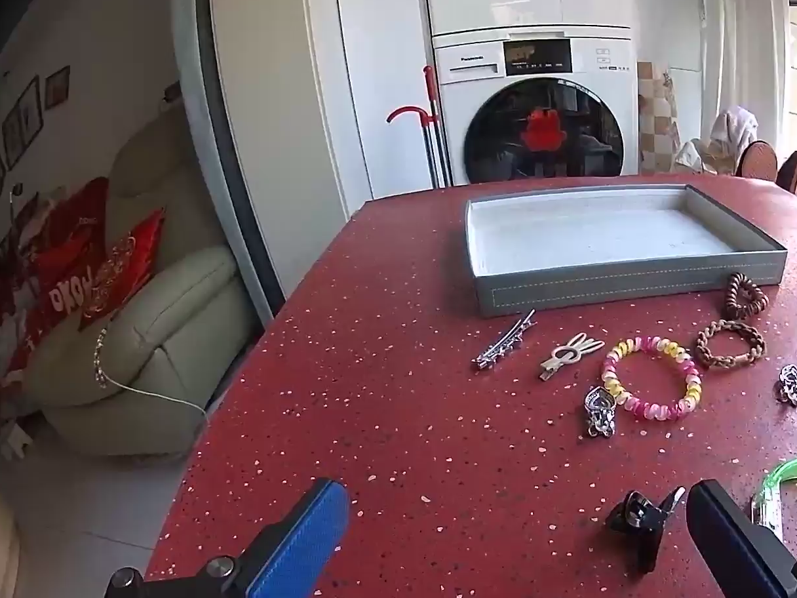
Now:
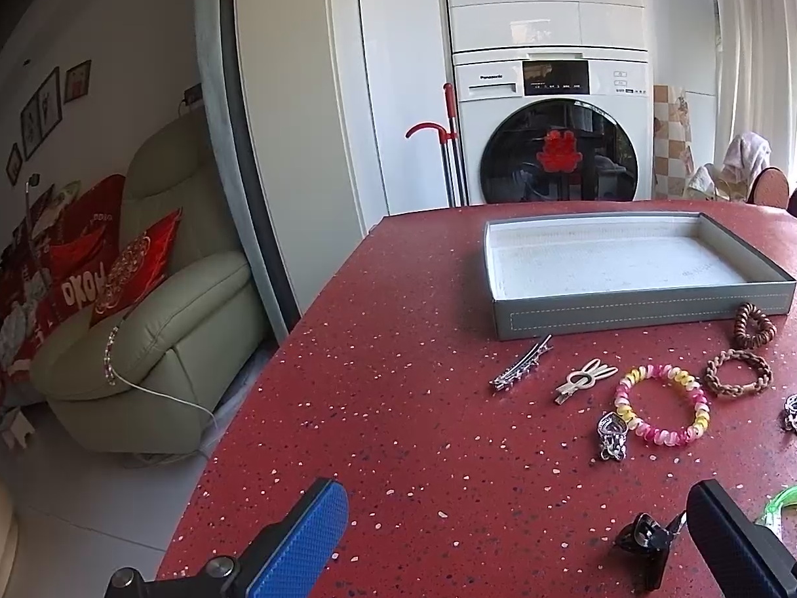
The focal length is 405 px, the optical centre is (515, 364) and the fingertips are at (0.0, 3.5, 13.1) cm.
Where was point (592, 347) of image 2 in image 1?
[578, 321]
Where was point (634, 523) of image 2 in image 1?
[625, 502]
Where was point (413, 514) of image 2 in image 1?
[395, 500]
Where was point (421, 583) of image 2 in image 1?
[405, 571]
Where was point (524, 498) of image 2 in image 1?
[510, 478]
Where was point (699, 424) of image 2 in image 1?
[691, 397]
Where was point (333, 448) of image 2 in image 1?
[315, 435]
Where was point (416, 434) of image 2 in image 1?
[398, 417]
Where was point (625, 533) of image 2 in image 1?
[616, 513]
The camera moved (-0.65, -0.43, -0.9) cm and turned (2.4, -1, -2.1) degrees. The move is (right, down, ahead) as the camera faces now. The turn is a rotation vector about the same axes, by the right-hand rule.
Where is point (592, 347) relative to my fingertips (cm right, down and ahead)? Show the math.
Same point in image 1: (578, 321)
Lens distortion: small
Without the rotation = (578, 321) rotated by (-2.4, 1, 2.1) degrees = (586, 340)
Parallax in y = 340 - 347 = -7 px, too small to triangulate
Estimated depth ≈ 31.0 cm
Right of the camera = (x - centre x) · depth / focal length = (592 - 515) · 31.0 / 405 = 5.9 cm
Down from the camera = (y - centre y) · depth / focal length = (347 - 364) · 31.0 / 405 = -1.3 cm
Offset = (right, down, depth) - fingertips = (5.9, -1.3, 31.0) - (0.0, 3.5, 13.1) = (5.9, -4.8, 17.9) cm
Between the fingers? no
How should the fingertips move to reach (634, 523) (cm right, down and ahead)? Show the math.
Same point in image 1: (625, 502)
Lens distortion: too large to triangulate
Estimated depth ≈ 17.1 cm
Right of the camera ≈ 5.5 cm
Down from the camera ≈ 7.3 cm
Offset = (right, down, depth) - fingertips = (5.5, 7.3, 17.1) - (0.0, 3.5, 13.1) = (5.5, 3.8, 4.0) cm
Between the fingers? no
